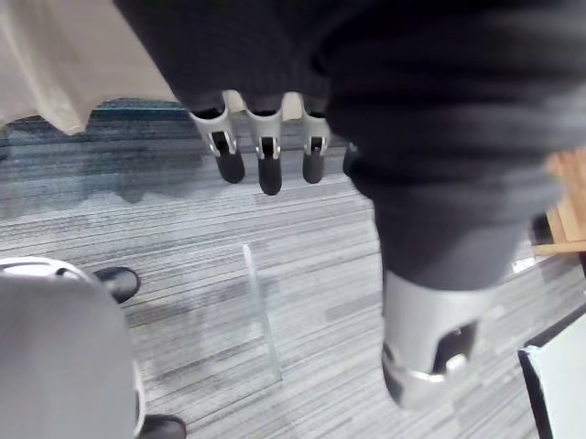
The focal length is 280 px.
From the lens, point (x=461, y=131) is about 5.5 cm away.
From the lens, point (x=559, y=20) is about 4.2 cm away.
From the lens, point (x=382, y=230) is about 7.5 cm away.
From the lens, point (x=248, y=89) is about 8.2 cm away.
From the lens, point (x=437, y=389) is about 8.5 cm away.
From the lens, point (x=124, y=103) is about 53.3 cm away.
